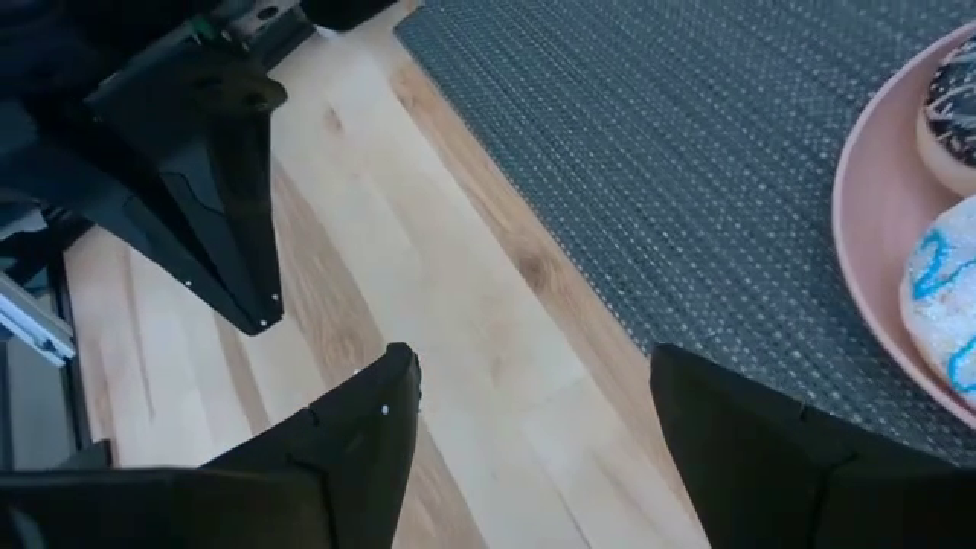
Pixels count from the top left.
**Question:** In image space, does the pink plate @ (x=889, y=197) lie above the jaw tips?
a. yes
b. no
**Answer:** a

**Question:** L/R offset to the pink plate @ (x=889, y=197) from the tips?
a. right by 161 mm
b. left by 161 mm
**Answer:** a

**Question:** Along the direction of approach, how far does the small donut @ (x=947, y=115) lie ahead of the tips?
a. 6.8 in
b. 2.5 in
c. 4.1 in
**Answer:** c

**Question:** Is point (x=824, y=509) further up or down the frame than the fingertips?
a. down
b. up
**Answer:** a

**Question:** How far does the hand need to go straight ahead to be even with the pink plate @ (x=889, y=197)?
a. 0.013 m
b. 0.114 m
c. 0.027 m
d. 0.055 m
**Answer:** b

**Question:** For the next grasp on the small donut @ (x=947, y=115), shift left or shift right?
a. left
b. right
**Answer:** b

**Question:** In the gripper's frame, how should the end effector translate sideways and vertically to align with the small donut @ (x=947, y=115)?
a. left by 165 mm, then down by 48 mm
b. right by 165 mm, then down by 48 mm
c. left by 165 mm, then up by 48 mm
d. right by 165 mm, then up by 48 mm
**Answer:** d

